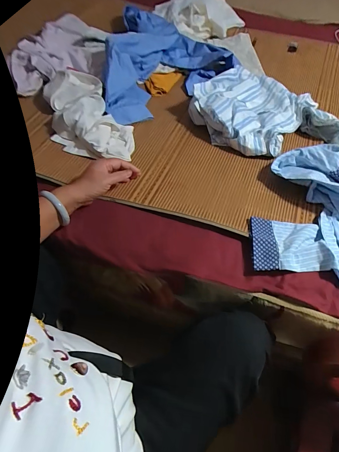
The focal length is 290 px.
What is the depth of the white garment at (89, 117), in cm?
72.9
